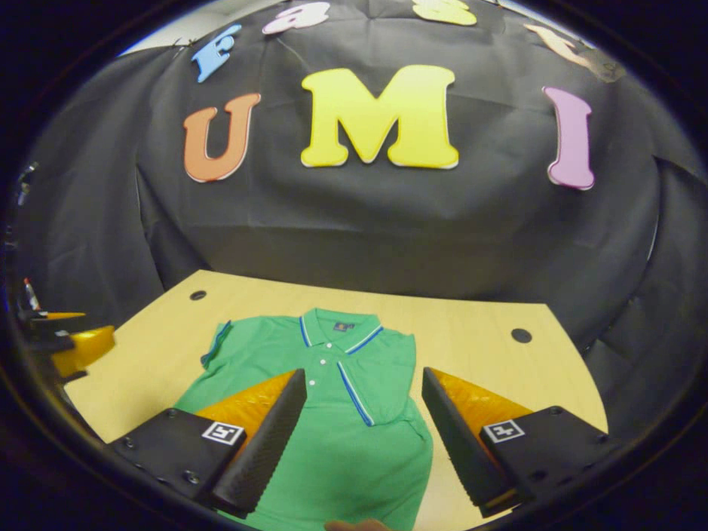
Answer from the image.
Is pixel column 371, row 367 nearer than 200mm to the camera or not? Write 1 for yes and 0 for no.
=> 0
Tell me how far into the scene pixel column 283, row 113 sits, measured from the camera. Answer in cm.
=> Roughly 49.4cm from the viewpoint.
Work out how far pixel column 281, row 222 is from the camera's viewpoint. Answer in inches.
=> I'd estimate 24.0in.
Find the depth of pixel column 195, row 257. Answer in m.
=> Around 0.745m.
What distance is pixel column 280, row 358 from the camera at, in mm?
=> Close to 407mm.
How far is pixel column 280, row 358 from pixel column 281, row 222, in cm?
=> Approximately 38.5cm.
